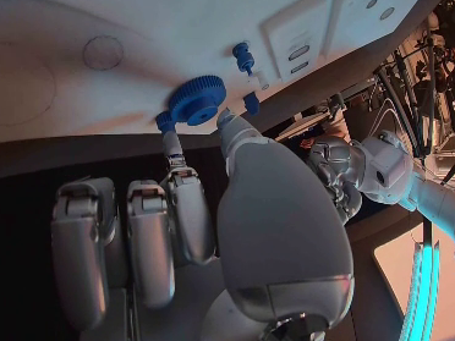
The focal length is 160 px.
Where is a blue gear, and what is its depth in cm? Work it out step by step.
Pixel: (197, 100)
Edge pixels: (170, 110), (226, 91)
Size in the image = sqrt((226 - 170)**2 + (110 - 91)**2) = 59 px
Physical size ~ 5.6 cm
Distance from the camera = focal length * physical size / size in the image = 160 * 5.6 / 59 = 15.2 cm
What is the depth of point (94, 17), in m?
0.05
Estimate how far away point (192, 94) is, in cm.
13.8
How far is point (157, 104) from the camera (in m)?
0.15
